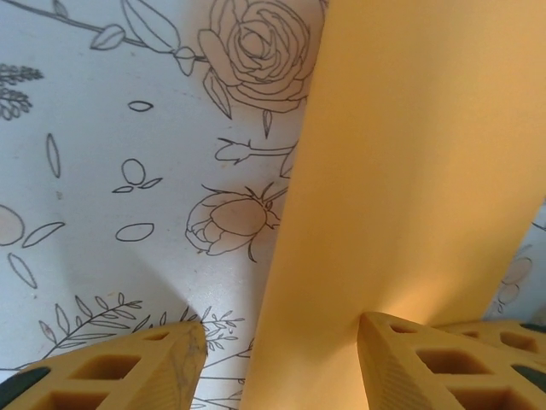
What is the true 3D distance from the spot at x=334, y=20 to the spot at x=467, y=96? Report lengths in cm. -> ~3.9 cm.
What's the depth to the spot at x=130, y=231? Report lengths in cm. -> ~7.4 cm.
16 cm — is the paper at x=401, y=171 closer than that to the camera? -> Yes.
